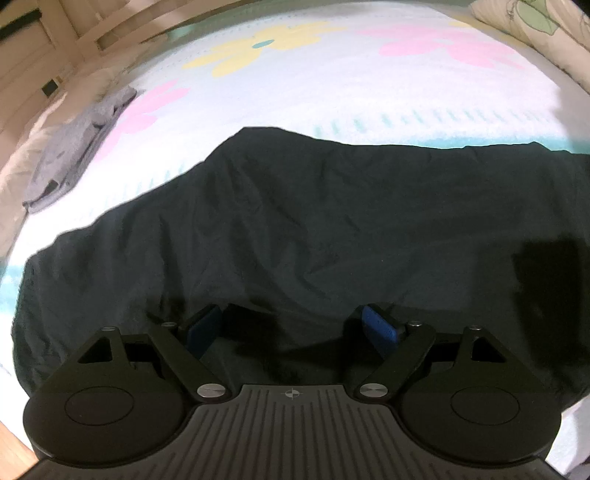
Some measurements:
Guess how far the point at [302, 359] is from the lens. Reply in plain English. From where the picture was taken, the point at [302, 359] is about 127 mm away.
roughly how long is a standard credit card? About 8.6 cm
Find the distance between the point at [372, 21] and the camera. Reply in plain English. The camera is separated from the point at [372, 21] by 438 mm.
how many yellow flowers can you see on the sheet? Just one
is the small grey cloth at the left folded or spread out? It looks folded.
How far off is the flowered bedsheet at pixel [331, 73] from whoever took this picture? Reply in plain English. In camera coordinates, the flowered bedsheet at pixel [331, 73] has a depth of 313 mm.
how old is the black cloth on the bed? Can't tell its age from a photo.
